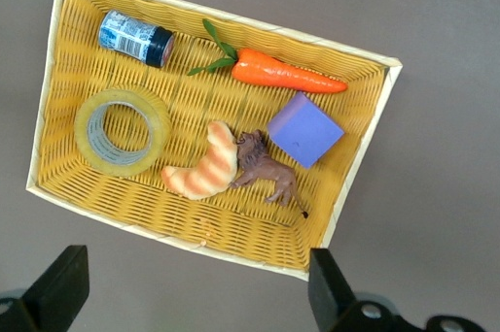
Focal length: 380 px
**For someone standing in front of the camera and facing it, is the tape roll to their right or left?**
right

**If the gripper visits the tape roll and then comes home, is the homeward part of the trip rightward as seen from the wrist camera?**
yes

